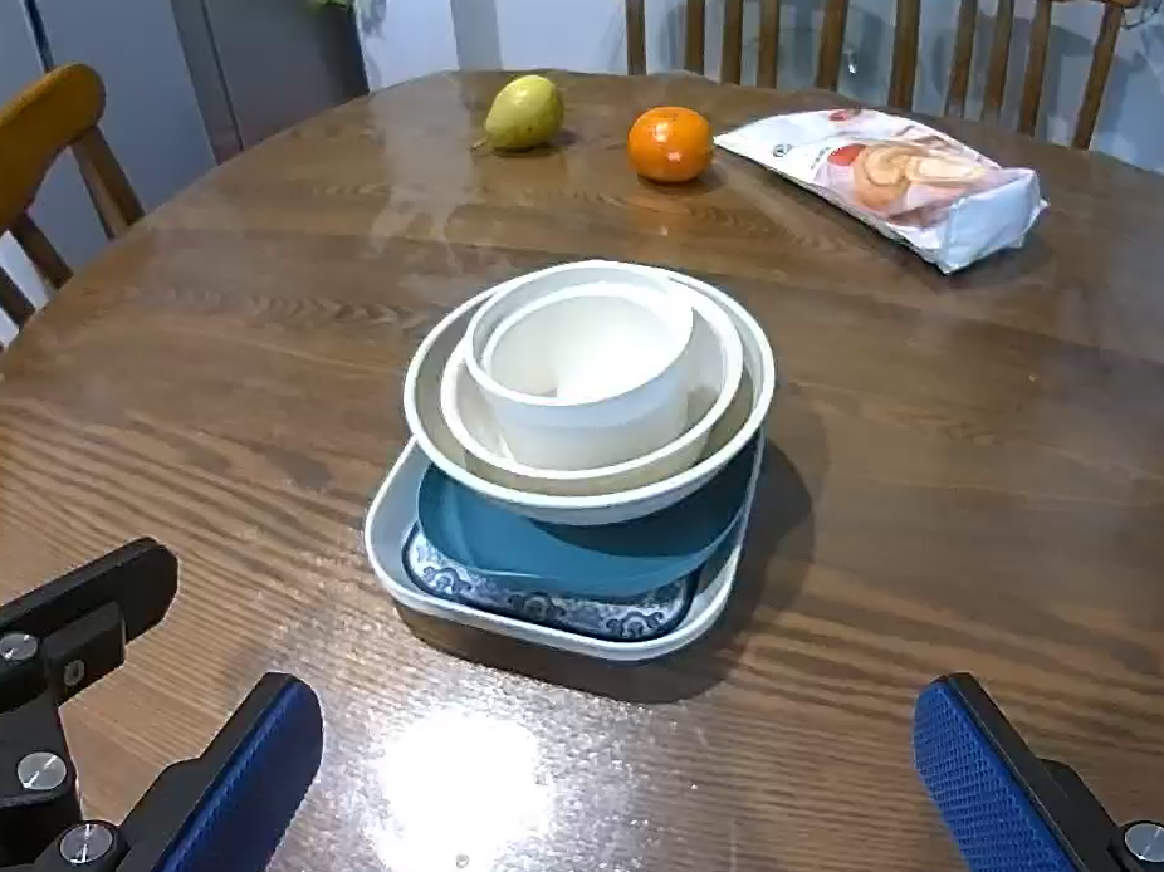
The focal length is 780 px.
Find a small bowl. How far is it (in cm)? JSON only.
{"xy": [596, 337], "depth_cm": 30.9}
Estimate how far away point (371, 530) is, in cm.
29.7
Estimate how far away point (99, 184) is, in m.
0.639
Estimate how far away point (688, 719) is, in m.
0.271
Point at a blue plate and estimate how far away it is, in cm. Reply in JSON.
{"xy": [630, 558], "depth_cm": 29.5}
